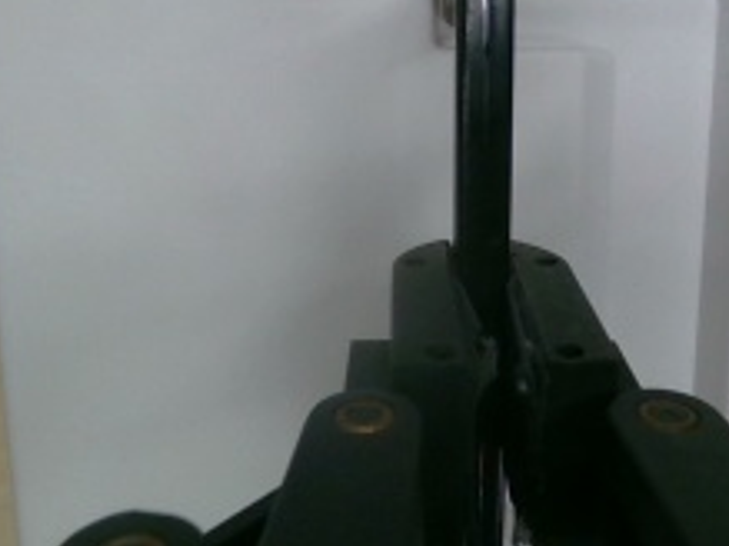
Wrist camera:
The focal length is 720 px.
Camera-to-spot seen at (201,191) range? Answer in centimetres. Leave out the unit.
16.3

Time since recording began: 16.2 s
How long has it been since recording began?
It has been 16.2 seconds since recording began.

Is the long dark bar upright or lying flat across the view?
The long dark bar is upright in the view.

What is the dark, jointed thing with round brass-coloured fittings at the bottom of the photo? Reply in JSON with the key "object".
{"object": "gripper"}

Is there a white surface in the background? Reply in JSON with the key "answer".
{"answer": "yes"}

